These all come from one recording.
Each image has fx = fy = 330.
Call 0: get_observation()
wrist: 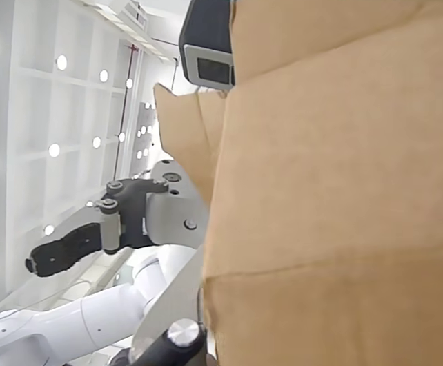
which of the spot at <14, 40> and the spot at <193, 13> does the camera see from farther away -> spot at <14, 40>
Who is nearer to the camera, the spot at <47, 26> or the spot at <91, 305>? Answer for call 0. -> spot at <91, 305>
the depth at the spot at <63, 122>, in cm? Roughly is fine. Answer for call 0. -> 614
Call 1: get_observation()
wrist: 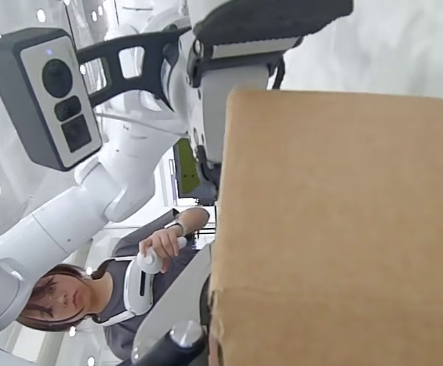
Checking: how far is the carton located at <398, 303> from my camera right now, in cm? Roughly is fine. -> 5
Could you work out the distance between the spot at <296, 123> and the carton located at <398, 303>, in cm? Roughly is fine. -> 6
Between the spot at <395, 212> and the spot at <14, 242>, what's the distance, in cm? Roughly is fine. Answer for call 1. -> 56
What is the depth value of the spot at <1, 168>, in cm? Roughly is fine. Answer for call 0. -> 497
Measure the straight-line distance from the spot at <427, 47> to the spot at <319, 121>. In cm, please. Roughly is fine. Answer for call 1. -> 11
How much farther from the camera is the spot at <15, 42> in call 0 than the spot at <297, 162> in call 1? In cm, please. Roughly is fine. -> 499
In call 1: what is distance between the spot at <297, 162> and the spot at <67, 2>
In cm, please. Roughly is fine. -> 805
